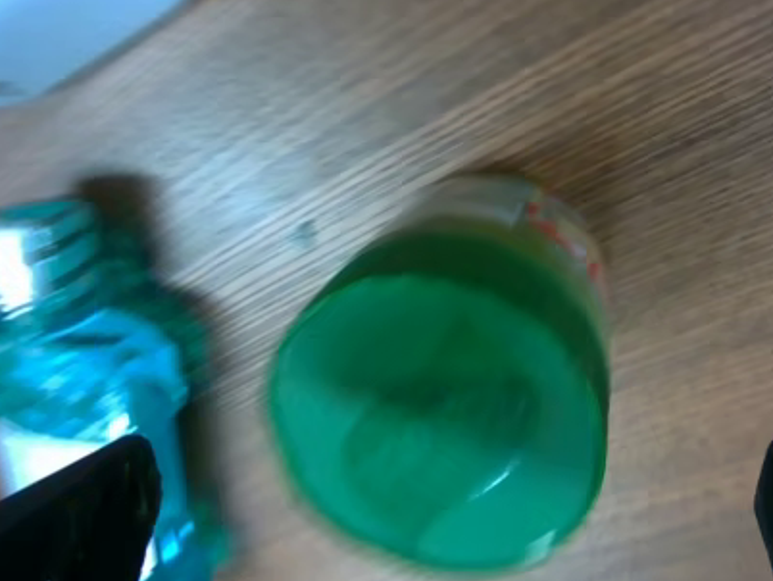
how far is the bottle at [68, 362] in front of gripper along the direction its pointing About 9.2cm along the axis.
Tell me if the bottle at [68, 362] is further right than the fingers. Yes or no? no
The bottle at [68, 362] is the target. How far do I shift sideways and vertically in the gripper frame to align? Move 12.6cm to the left and 4.8cm down.
